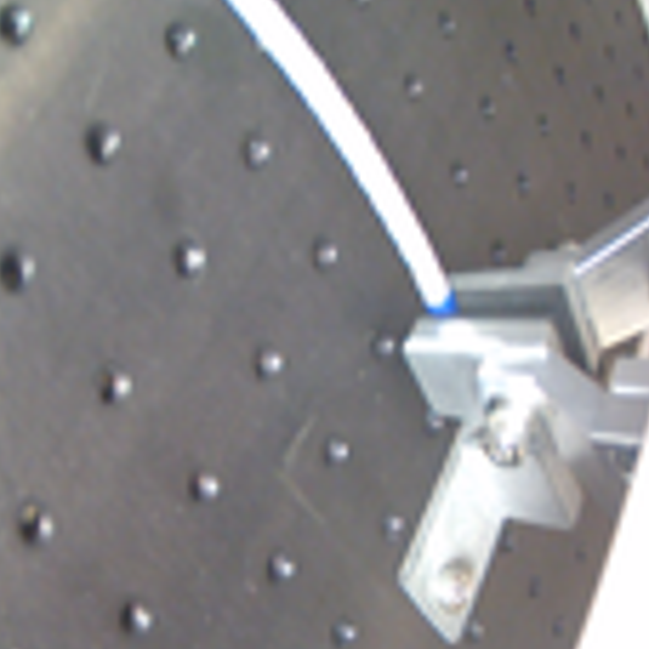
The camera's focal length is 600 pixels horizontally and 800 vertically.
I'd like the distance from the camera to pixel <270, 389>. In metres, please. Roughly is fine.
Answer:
0.13
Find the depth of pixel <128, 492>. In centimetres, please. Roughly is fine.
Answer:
11
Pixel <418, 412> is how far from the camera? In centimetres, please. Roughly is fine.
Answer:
16
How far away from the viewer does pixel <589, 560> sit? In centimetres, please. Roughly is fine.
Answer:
22
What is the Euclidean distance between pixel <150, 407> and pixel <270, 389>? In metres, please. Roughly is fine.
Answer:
0.03
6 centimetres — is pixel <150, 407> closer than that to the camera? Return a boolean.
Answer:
false
